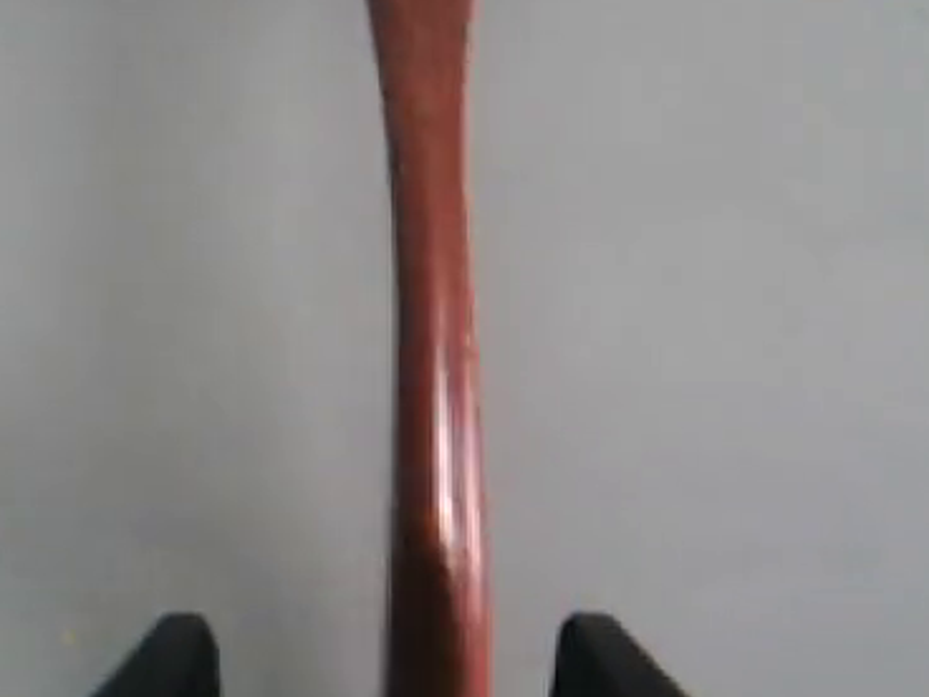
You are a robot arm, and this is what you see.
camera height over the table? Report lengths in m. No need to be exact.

0.14m

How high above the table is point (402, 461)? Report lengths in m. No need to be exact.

0.00m

